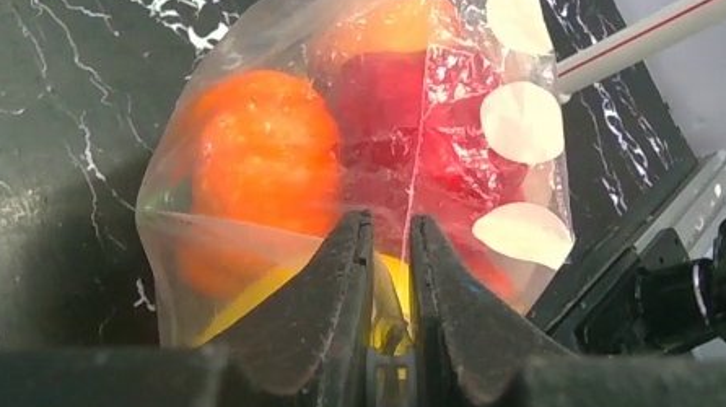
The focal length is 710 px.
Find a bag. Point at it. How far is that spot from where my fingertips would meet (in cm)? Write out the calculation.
Where the fingertips would meet: at (389, 226), depth: about 14.9 cm
Bag: at (368, 101), depth: about 20.3 cm
Ahead = object depth - fingertip depth = 20.3 - 14.9 = 5.4 cm
Right of the fingertips: about -0.7 cm
Down from the fingertips: about -2.9 cm
Straight-line distance = sqrt(ahead^2 + right^2 + down^2) = sqrt(5.4^2 + (-0.7)^2 + (-2.9)^2) = 6.2 cm
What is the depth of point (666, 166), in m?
0.71
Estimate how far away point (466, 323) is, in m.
0.09
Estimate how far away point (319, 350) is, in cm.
7.6
